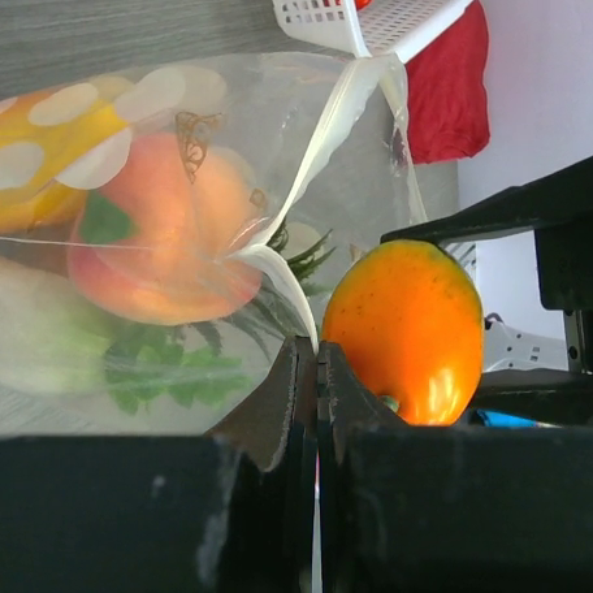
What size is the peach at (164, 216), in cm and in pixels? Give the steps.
True span: about 6.5 cm
Edges: (164, 133), (164, 324)
Apparent span = 324 - 133 = 191 px
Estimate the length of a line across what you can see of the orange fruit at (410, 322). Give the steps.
True span: about 5.9 cm
Edges: (353, 266), (475, 387)
Apparent span = sqrt((475 - 353)^2 + (387 - 266)^2) = 172 px
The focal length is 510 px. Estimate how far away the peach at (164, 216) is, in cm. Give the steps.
Depth = focal length * true span / apparent span = 510 * 6.5 / 191 = 17.4 cm
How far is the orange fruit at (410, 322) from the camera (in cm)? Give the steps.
Depth = focal length * true span / apparent span = 510 * 5.9 / 172 = 17.5 cm
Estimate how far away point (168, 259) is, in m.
0.164
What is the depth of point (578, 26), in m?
0.692
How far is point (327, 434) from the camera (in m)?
0.078
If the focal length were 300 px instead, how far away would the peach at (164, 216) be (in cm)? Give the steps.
Depth = focal length * true span / apparent span = 300 * 6.5 / 191 = 10.2 cm
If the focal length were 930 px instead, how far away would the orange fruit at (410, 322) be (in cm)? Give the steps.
Depth = focal length * true span / apparent span = 930 * 5.9 / 172 = 31.9 cm
